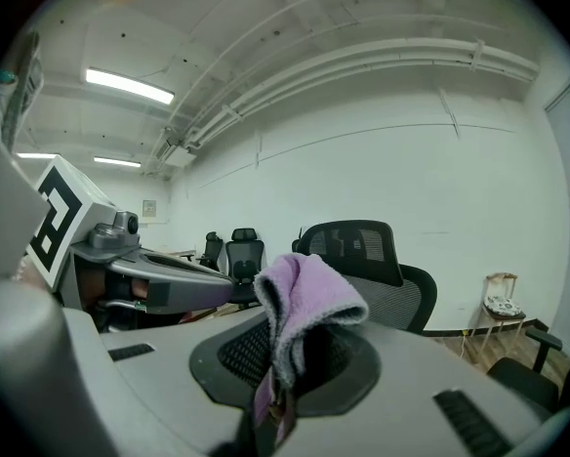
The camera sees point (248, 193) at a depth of 2.185 m.
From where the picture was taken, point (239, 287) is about 1.719 m away.
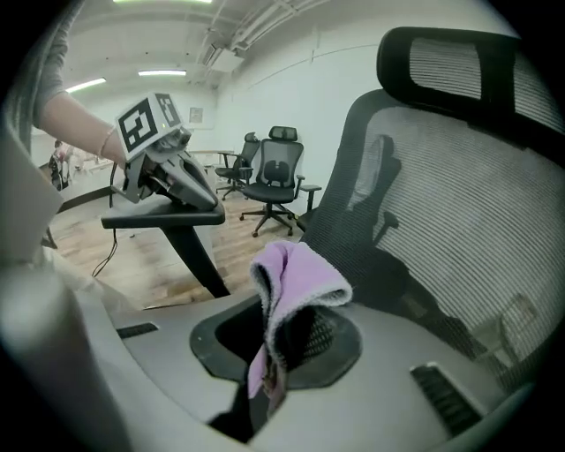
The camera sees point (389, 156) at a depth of 0.157 m.
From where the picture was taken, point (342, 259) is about 0.208 m away.
